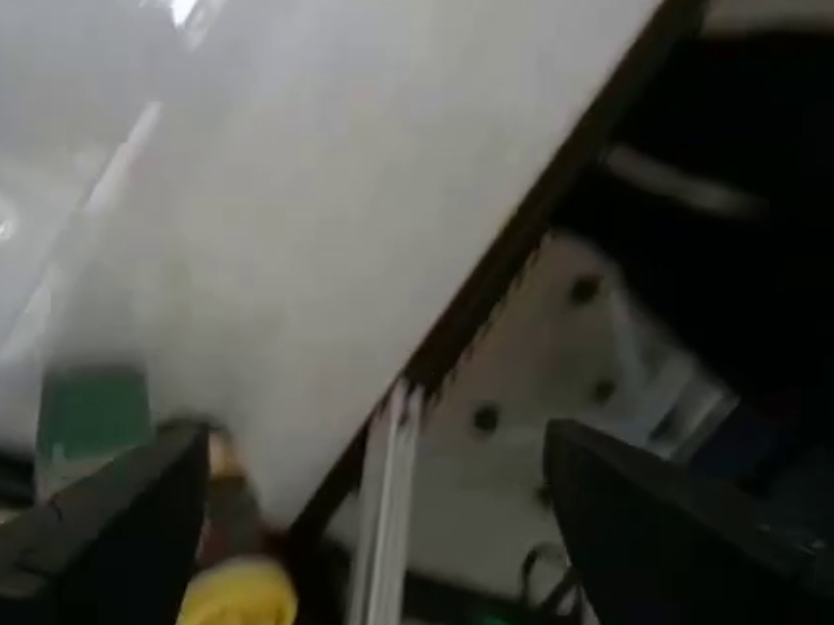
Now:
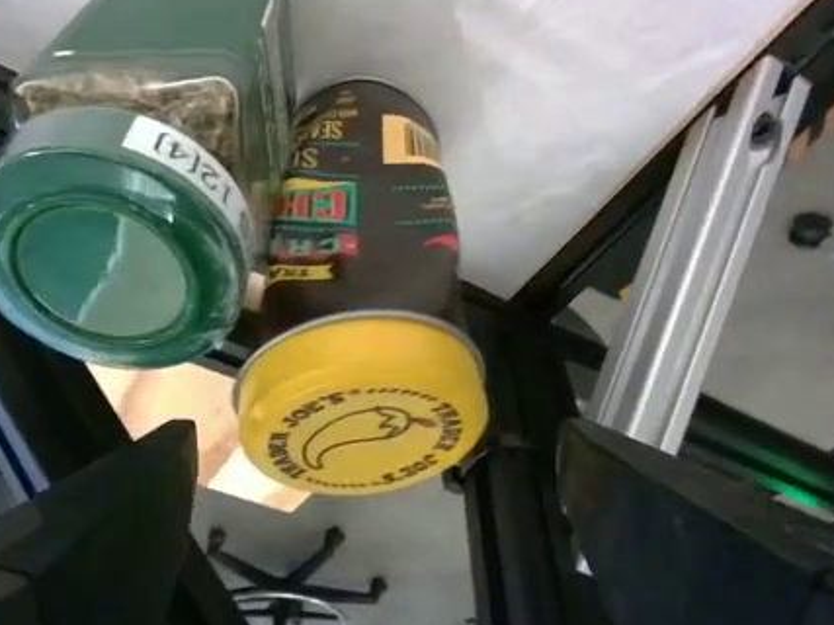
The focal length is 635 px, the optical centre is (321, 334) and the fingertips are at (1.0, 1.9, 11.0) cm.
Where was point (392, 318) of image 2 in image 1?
[238, 560]
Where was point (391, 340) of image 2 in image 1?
[243, 576]
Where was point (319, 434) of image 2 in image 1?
out of view
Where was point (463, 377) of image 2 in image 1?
[279, 586]
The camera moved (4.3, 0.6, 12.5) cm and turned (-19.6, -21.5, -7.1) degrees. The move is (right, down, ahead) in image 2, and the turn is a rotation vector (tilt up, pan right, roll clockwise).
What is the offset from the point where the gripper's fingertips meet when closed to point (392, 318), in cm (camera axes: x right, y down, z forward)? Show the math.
In image 1: (238, 560)
Lens distortion: small
Corrected for the turn = (238, 560) rotated by (19.6, 21.5, 7.1) degrees = (466, 337)
Parallax in x = 466 - 392 = 74 px
Pixels from centre = 466 - 321 = 145 px
Depth = (focal length * move right - pixels from centre * move ahead) / parallax = (635 * 4.3 - 145 * 12.5) / 74 = (2730.5 - 1812.5) / 74 = 918 / 74 = 12.4 cm
Right of the camera = (x - centre x) * depth / focal length = (392 - 321) * 12.4 / 635 = 1.4 cm
Down from the camera = (y - centre y) * depth / focal length = (318 - 334) * 12.4 / 635 = -0.3 cm
From the fingertips = (right, down, depth) - fingertips = (1.4, -0.3, 12.4) - (1.0, 1.9, 11.0) = (0.4, -2.2, 1.4) cm
Is that point where the fingertips would close? no
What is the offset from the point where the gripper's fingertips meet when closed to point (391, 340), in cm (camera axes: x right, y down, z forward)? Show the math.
In image 1: (243, 576)
Lens distortion: small
Corrected for the turn = (243, 576) rotated by (19.6, 21.5, 7.1) degrees = (469, 352)
Parallax in x = 469 - 391 = 78 px
Pixels from centre = 469 - 321 = 148 px
Depth = (focal length * move right - pixels from centre * move ahead) / parallax = (635 * 4.3 - 148 * 12.5) / 78 = (2730.5 - 1850) / 78 = 880.5 / 78 = 11.3 cm
Right of the camera = (x - centre x) * depth / focal length = (391 - 321) * 11.3 / 635 = 1.2 cm
Down from the camera = (y - centre y) * depth / focal length = (340 - 334) * 11.3 / 635 = 0.1 cm
From the fingertips = (right, down, depth) - fingertips = (1.2, 0.1, 11.3) - (1.0, 1.9, 11.0) = (0.2, -1.8, 0.3) cm
Is that point where the fingertips would close? maybe
